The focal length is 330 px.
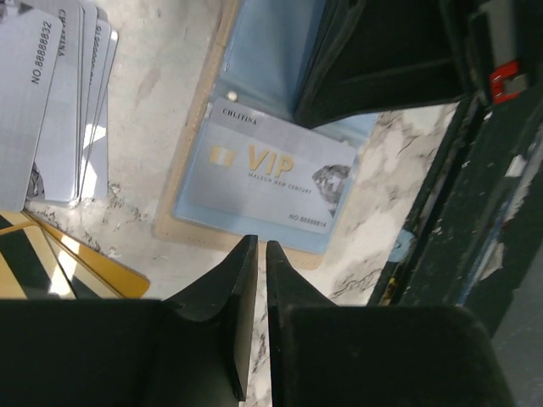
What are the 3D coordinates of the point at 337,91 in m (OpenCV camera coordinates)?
(0.029, -0.053, 0.151)

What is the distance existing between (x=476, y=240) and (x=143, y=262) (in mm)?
248

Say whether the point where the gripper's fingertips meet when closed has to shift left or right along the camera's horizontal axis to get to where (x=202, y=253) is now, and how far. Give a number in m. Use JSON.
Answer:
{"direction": "left", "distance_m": 0.034}

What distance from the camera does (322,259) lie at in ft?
0.717

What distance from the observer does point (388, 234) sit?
9.10 inches

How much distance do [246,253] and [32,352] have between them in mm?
92

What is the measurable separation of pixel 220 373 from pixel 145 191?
12.5 centimetres

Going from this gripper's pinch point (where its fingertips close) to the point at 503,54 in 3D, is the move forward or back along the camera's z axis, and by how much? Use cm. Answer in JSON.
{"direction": "back", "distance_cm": 4.5}

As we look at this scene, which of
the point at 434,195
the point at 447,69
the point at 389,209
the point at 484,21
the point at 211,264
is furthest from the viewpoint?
the point at 434,195

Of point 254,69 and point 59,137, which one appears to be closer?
point 59,137

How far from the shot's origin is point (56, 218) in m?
0.159

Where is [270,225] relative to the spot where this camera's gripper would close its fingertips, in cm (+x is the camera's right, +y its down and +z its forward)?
(0.4, -0.9, 4.2)

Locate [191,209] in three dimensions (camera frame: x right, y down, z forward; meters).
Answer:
(-0.044, 0.001, 0.177)

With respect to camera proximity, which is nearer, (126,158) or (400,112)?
(126,158)

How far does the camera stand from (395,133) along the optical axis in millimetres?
211

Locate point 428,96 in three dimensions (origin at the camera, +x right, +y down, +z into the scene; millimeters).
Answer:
(66, -48, 141)

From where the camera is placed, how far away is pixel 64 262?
0.531 ft

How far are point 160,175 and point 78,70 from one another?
0.188 ft

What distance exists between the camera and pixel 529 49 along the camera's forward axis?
0.102 m

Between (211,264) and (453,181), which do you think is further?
(453,181)

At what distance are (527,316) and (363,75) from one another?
313 mm

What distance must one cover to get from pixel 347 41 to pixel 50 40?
12.0 centimetres

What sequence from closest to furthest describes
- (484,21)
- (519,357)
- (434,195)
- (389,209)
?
(484,21) → (389,209) → (434,195) → (519,357)

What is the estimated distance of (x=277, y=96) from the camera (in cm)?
17.1

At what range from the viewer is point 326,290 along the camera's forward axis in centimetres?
22.7

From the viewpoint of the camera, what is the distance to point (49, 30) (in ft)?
0.440

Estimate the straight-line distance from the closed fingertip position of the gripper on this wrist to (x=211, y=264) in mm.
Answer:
55
